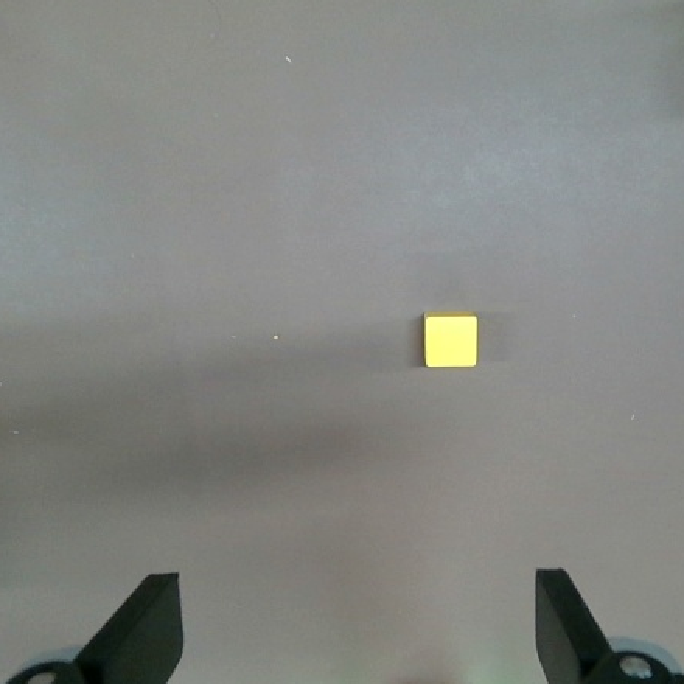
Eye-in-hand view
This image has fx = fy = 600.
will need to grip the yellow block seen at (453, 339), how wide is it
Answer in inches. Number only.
2.1
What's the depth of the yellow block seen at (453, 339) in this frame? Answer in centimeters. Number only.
58.8
